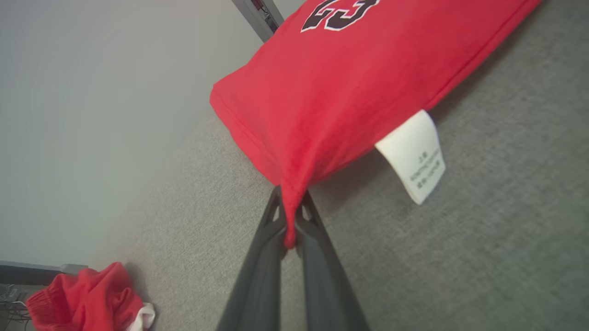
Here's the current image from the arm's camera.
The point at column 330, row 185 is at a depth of fourteen centimetres.
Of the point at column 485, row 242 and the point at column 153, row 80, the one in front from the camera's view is the point at column 485, row 242.
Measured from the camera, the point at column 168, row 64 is forty-six centimetres away.
